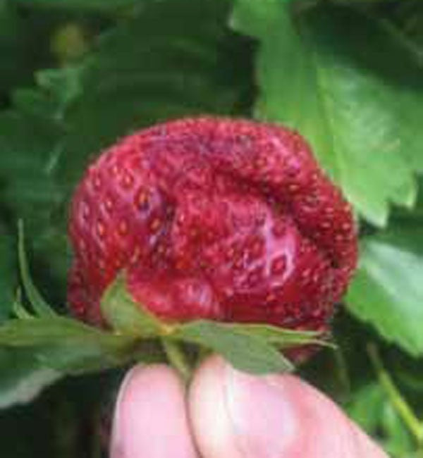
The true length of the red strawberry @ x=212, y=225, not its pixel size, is 1.9 in.
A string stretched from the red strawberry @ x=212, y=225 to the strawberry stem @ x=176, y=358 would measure 0.9 in.
